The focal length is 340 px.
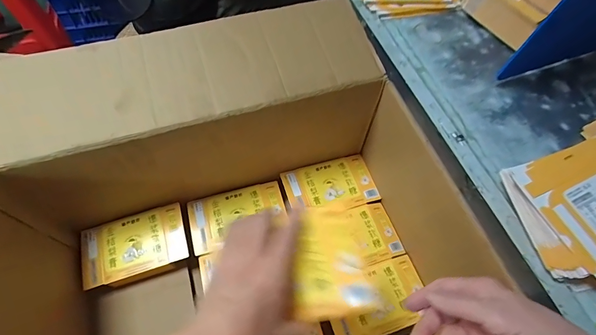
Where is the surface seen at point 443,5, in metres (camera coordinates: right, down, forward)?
(0.278, -0.309, 0.651)

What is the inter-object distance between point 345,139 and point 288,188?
0.14 m

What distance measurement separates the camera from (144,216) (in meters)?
0.60

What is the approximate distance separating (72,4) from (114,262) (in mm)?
1116

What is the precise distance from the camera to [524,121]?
0.53 metres

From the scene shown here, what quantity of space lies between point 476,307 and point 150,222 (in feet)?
1.69

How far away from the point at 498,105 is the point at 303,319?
1.474ft

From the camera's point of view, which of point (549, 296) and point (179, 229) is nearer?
point (549, 296)

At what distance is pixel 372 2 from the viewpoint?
0.64 metres

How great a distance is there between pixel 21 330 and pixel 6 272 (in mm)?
74

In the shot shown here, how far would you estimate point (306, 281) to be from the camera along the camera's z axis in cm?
33.4

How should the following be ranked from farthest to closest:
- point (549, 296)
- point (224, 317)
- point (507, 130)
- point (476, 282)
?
point (507, 130), point (549, 296), point (476, 282), point (224, 317)

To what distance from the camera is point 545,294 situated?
1.295 feet

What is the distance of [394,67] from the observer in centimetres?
58.0

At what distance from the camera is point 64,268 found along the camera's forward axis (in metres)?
0.53

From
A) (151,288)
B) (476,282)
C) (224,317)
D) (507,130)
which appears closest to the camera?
(224,317)

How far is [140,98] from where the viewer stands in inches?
18.47

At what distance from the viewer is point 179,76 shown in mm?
487

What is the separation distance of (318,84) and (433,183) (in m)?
0.22

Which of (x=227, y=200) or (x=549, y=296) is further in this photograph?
(x=227, y=200)

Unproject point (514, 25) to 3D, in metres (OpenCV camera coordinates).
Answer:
(0.365, -0.239, 0.574)

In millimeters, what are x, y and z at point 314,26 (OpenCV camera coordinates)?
(26, -226, 547)

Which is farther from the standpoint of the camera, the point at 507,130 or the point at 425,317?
the point at 507,130
